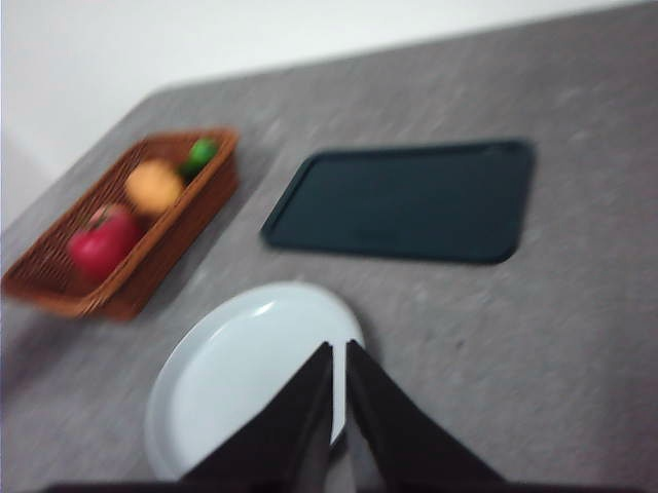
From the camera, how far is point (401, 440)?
about 3.0 inches

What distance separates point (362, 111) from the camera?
about 24.6 inches

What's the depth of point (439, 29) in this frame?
about 27.2 inches

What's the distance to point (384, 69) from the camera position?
about 27.1 inches

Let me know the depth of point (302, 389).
about 3.7 inches

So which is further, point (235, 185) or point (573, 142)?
point (235, 185)

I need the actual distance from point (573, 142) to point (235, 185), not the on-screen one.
about 15.3 inches

